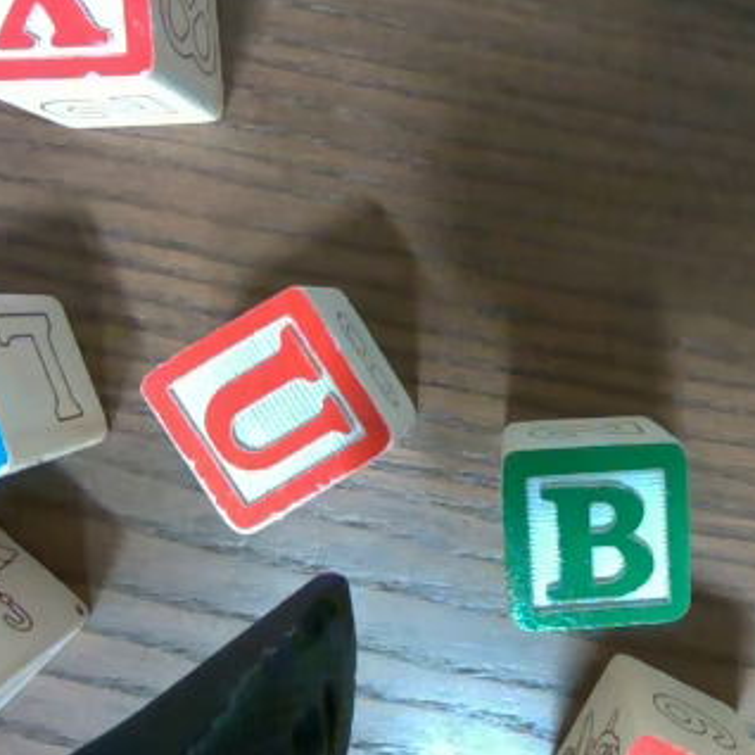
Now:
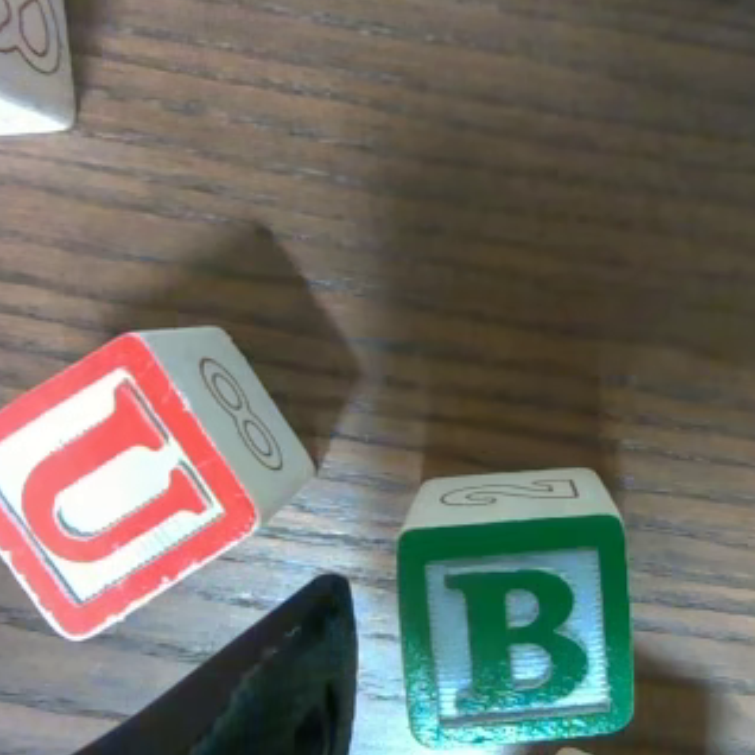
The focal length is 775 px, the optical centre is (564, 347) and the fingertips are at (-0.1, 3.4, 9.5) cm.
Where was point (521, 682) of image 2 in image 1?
[599, 578]
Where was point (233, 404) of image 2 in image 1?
[361, 351]
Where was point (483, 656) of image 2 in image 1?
[570, 556]
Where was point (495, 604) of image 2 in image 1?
[580, 513]
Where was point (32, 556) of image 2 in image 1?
[211, 464]
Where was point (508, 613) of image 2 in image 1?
[591, 522]
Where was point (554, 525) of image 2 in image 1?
[630, 450]
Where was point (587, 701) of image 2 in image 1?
[652, 596]
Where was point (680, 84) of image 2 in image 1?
[730, 93]
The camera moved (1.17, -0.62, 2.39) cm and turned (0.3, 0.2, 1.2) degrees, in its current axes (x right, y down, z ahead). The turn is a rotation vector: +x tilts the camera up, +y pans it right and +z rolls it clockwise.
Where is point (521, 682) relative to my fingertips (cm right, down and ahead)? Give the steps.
Same point in image 1: (599, 578)
Lens distortion: small
Without the rotation = (599, 578) rotated by (-0.3, -0.2, -1.2) degrees = (601, 582)
Parallax in y = 582 - 682 = -100 px
Pixels from centre = 582 - 347 = 235 px
Depth = (focal length × move down - pixels from centre × move ahead) / parallax = (775 × (-0.62) - 235 × 2.39) / (-100) = (-480.5 - 561.65) / (-100) = -1042.15 / (-100) = 10.4 cm
Right of the camera = (x - centre x) × depth / focal length = (521 - 564) × 10.4 / 775 = -0.6 cm
Down from the camera = (y - centre y) × depth / focal length = (682 - 347) × 10.4 / 775 = 4.5 cm
From the fingertips = (right, down, depth) - fingertips = (-0.6, 4.5, 10.4) - (-0.1, 3.4, 9.5) = (-0.5, 1.1, 0.9) cm
Between the fingers? maybe
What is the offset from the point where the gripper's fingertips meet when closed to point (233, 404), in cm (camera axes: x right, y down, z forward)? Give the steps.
Same point in image 1: (361, 351)
Lens distortion: small
Without the rotation = (361, 351) rotated by (-0.3, -0.2, -1.2) degrees = (358, 359)
Parallax in x = 358 - 233 = 125 px
Pixels from centre = 358 - 564 = -206 px
Depth = (focal length × move right - pixels from centre × move ahead) / parallax = (775 × 1.17 - (-206) × 2.39) / 125 = (906.75 - (-492.34)) / 125 = 1399.09 / 125 = 11.2 cm
Right of the camera = (x - centre x) × depth / focal length = (233 - 564) × 11.2 / 775 = -4.8 cm
Down from the camera = (y - centre y) × depth / focal length = (404 - 347) × 11.2 / 775 = 0.8 cm
From the fingertips = (right, down, depth) - fingertips = (-4.8, 0.8, 11.2) - (-0.1, 3.4, 9.5) = (-4.7, -2.6, 1.7) cm
Between the fingers? no
